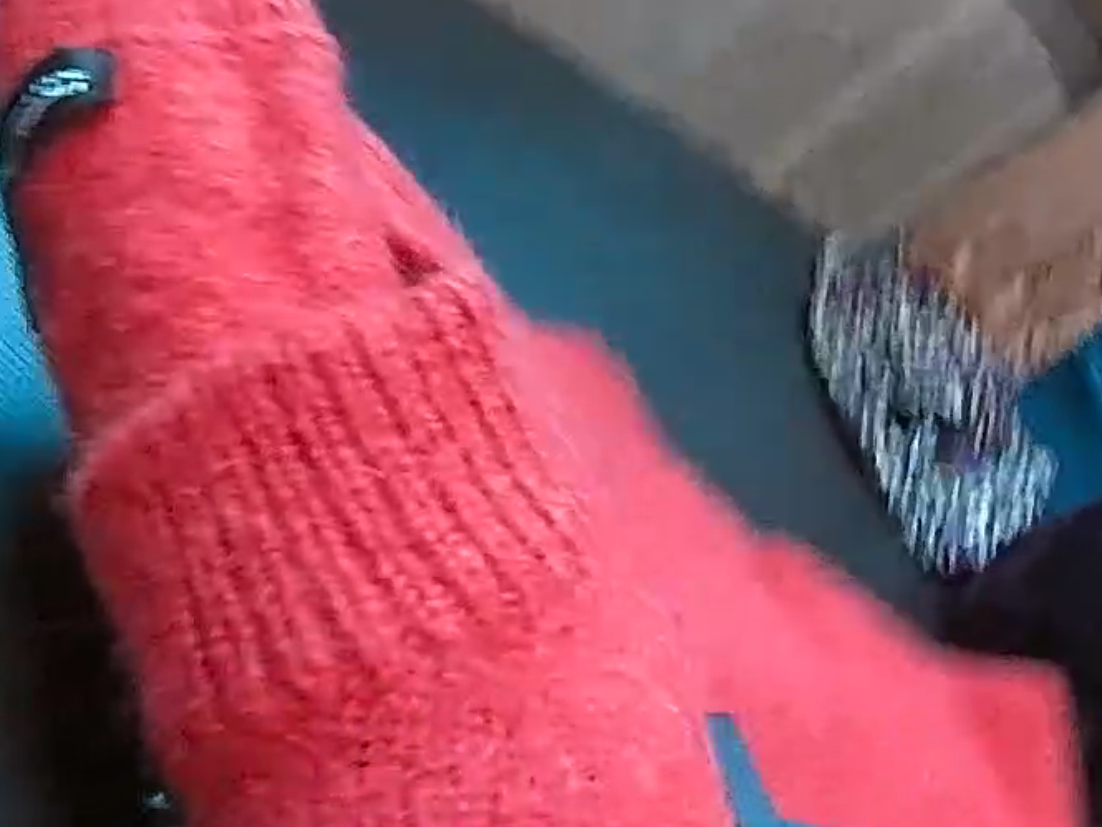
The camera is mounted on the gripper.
Operator: Imagine wiping the image blank with a sideways stroke beginning at the right border. Does the ribbed cuff vanish ahead of the centre point?
Robot: No
Operator: If air were blown at the ribbed cuff from the photo's middle outward, which way would the ribbed cuff be pushed, right or left?
Robot: Left
